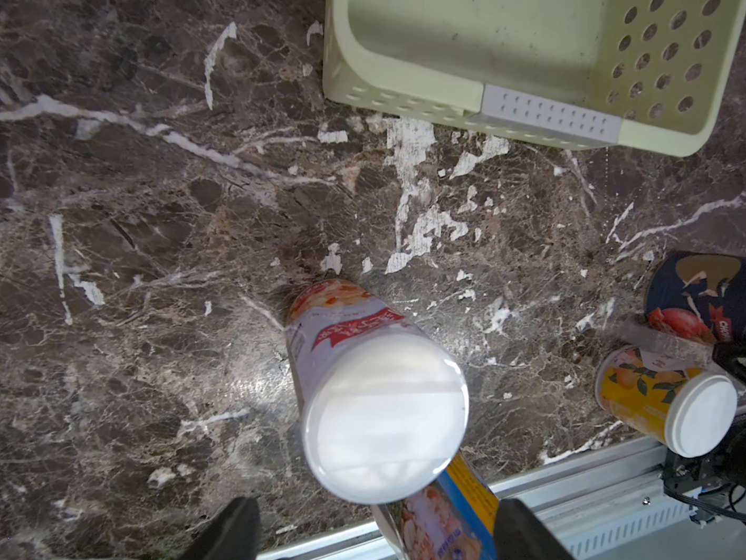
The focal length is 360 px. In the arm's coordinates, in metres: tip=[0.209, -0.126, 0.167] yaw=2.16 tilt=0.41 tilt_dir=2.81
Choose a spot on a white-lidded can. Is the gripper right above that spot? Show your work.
White-lidded can: at (382, 392)
Going straight down, the gripper lands at: (344, 445)
Offset right in the image ~ 0.014 m
Offset up in the image ~ 0.017 m
Image right, in the arm's axes = (cos(yaw), sin(yaw)) = (cos(2.16), sin(2.16)) = (-0.556, 0.831)
Image up, in the arm's axes = (-sin(yaw), cos(yaw)) = (-0.831, -0.556)
Move = offset right * image right + offset up * image up = 0.014 * (-0.556, 0.831) + 0.017 * (-0.831, -0.556) = (-0.022, 0.002) m
Goal = tip + move = (0.209, -0.126) + (-0.022, 0.002) = (0.187, -0.124) m
Length of the move = sqrt((-0.022)**2 + 0.002**2) = 0.022 m
Lined up (within 0.02 m)? 0.022 >= 0.02, so no
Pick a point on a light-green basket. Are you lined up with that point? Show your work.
Light-green basket: at (562, 73)
Going straight down, the gripper lands at: (344, 445)
Offset right in the image ~ 0.187 m
Offset up in the image ~ 0.170 m
Image right, in the arm's axes = (cos(yaw), sin(yaw)) = (cos(2.16), sin(2.16)) = (-0.556, 0.831)
Image up, in the arm's axes = (-sin(yaw), cos(yaw)) = (-0.831, -0.556)
Move = offset right * image right + offset up * image up = 0.187 * (-0.556, 0.831) + 0.170 * (-0.831, -0.556) = (-0.245, 0.061) m
Goal = tip + move = (0.209, -0.126) + (-0.245, 0.061) = (-0.036, -0.065) m
Length of the move = sqrt((-0.245)**2 + 0.061**2) = 0.252 m
Lined up (within 0.02 m)? 0.252 >= 0.02, so no
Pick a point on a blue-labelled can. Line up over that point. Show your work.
Blue-labelled can: at (716, 297)
Going straight down, the gripper lands at: (344, 445)
Offset right in the image ~ 0.318 m
Offset up in the image ~ 0.021 m
Image right, in the arm's axes = (cos(yaw), sin(yaw)) = (cos(2.16), sin(2.16)) = (-0.556, 0.831)
Image up, in the arm's axes = (-sin(yaw), cos(yaw)) = (-0.831, -0.556)
Move = offset right * image right + offset up * image up = 0.318 * (-0.556, 0.831) + 0.021 * (-0.831, -0.556) = (-0.194, 0.253) m
Goal = tip + move = (0.209, -0.126) + (-0.194, 0.253) = (0.015, 0.127) m
Length of the move = sqrt((-0.194)**2 + 0.253**2) = 0.319 m
Lined up before moving (within 0.02 m)? 0.319 >= 0.02, so no
